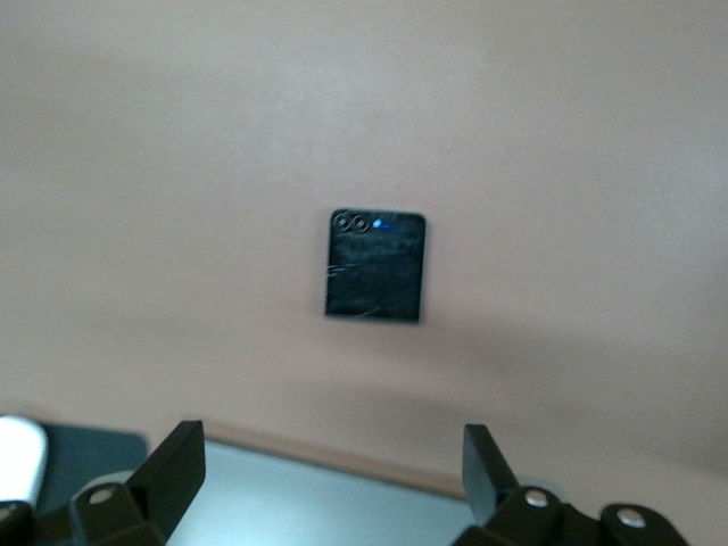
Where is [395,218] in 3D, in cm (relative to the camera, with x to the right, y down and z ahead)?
(2.1, -4.1, 32.7)

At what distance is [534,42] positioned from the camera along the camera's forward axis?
0.308 meters

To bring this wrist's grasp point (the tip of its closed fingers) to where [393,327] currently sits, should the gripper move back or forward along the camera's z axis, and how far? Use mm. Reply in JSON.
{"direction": "forward", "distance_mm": 177}

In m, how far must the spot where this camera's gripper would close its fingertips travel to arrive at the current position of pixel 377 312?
0.177

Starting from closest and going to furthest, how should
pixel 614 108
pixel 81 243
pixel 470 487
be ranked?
pixel 470 487 → pixel 614 108 → pixel 81 243

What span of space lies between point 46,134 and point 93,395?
0.695 feet

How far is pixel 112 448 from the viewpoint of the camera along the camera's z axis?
37.1cm

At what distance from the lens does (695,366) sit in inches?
13.03

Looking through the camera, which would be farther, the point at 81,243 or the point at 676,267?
the point at 81,243

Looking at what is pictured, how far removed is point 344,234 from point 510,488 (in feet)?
0.787

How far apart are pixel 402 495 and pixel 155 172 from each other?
0.321m

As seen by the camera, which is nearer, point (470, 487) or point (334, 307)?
point (470, 487)

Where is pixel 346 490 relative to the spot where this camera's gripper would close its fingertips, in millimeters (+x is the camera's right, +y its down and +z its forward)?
(-6, 116, 193)

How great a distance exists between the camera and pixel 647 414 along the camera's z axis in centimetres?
33.8

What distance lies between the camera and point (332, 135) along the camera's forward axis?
32.4cm

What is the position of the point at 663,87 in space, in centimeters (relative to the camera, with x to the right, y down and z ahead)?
(20.9, -13.2, 30.6)

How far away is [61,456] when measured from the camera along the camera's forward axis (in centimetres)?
37.5

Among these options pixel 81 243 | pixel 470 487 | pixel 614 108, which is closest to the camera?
pixel 470 487

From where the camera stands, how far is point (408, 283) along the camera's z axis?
33.2 cm

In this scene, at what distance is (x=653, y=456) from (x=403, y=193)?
0.284 meters

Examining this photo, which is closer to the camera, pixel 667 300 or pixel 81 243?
pixel 667 300

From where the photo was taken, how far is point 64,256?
0.349 meters

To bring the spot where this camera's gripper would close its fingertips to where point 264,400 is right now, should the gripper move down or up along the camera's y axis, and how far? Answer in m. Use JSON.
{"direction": "down", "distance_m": 0.042}

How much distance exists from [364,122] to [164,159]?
0.509 feet

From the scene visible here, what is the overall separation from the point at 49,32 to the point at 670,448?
57.1cm

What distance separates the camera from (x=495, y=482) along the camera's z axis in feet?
0.378

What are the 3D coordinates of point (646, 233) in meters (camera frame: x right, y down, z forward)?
(0.205, -0.030, 0.320)
